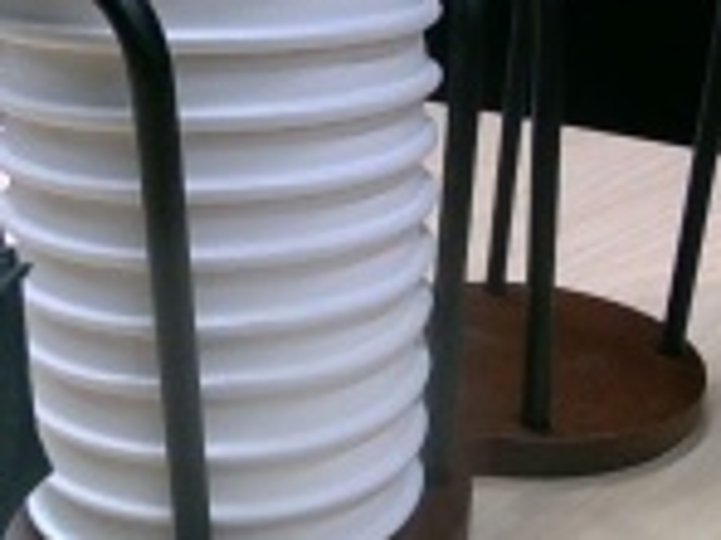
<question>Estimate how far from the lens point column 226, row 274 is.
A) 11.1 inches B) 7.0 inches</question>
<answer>B</answer>
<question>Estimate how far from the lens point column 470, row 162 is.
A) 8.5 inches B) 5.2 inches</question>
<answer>A</answer>
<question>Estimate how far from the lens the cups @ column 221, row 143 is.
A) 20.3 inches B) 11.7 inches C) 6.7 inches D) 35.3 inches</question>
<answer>C</answer>
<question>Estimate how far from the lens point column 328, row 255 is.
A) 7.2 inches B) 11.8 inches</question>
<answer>A</answer>
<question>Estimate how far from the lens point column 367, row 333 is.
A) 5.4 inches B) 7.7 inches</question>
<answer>B</answer>
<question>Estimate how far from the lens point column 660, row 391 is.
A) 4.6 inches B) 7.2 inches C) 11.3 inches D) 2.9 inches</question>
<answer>C</answer>
